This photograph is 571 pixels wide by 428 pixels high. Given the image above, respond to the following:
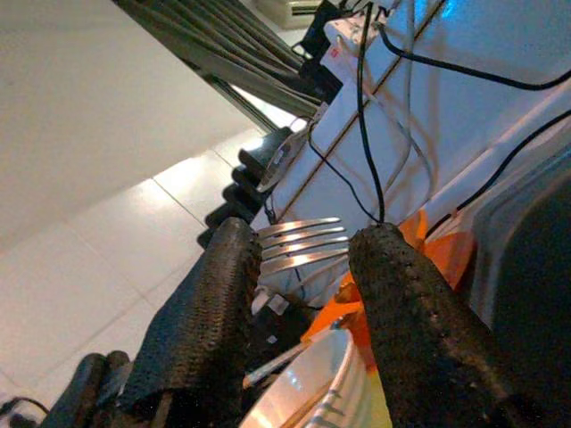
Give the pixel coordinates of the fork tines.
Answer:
(299, 243)

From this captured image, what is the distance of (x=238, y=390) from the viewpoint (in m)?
0.065

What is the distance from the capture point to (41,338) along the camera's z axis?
2.375ft

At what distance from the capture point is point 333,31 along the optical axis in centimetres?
47.9

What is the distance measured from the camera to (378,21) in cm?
43.3

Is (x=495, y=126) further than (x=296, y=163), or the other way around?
(x=296, y=163)

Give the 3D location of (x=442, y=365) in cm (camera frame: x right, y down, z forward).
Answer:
(2.6, 2.6, 6.0)

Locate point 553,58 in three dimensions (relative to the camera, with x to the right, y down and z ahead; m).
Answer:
(0.267, -0.151, 0.354)

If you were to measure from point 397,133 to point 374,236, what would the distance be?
1.337 ft

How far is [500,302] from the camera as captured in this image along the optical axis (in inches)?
12.10

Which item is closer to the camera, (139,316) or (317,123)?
(317,123)

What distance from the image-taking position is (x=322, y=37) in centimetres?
52.8

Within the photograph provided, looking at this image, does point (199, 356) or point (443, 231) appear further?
point (443, 231)

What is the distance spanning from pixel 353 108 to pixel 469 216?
0.675 feet

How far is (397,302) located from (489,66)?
16.00 inches

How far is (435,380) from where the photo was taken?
6.1cm

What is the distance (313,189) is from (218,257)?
52.4 cm

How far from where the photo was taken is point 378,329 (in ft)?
0.262
